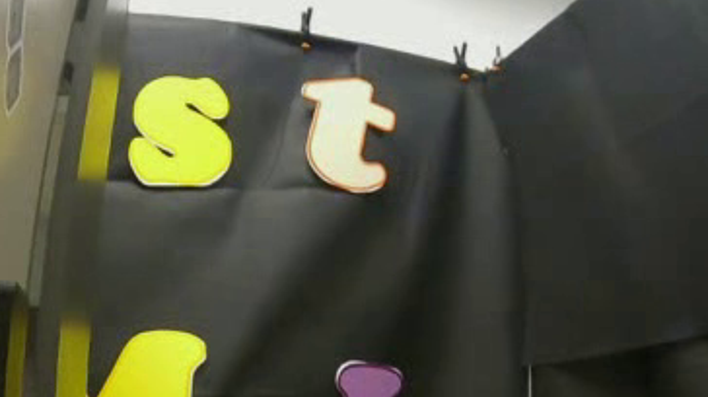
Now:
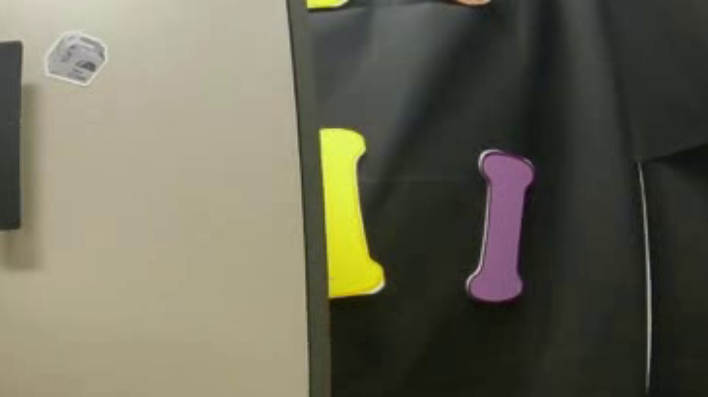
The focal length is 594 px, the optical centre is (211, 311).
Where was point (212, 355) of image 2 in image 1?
out of view
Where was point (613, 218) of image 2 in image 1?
out of view
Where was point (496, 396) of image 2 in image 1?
out of view
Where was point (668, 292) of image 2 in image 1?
out of view
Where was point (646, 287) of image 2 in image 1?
out of view
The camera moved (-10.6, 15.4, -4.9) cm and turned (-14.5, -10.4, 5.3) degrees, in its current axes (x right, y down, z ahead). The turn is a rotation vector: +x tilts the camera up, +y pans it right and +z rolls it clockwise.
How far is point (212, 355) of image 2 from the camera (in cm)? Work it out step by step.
In image 1: out of view, so can't triangulate
Estimated depth ≈ 41.2 cm
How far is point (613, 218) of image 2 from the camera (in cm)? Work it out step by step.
In image 1: out of view, so can't triangulate
Estimated depth ≈ 92.4 cm
